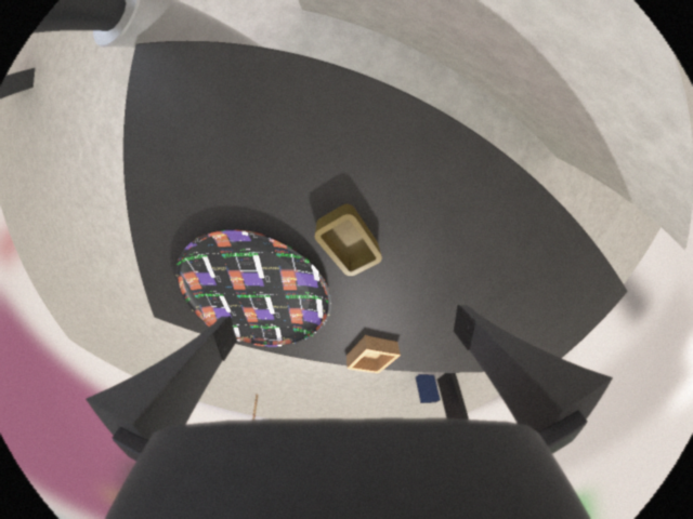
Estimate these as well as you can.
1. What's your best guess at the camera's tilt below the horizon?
52 degrees
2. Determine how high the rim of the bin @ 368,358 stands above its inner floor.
2.5 cm
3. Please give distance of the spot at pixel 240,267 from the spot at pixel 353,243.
16.6 cm
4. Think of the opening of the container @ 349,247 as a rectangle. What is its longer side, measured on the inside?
6.7 cm
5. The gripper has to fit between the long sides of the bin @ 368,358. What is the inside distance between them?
6.3 cm
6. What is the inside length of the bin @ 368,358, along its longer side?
7.2 cm
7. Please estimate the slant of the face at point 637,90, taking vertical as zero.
0 degrees
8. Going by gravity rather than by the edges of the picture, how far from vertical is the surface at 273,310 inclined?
90 degrees
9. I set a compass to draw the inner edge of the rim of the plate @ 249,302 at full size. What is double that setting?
24.7 cm
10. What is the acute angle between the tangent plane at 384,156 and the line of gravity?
90 degrees
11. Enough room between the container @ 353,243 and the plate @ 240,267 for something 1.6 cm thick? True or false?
true
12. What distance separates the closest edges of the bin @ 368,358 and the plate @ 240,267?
9.4 cm
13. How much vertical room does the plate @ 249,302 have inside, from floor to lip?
1.7 cm
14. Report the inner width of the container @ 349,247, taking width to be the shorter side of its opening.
4.0 cm
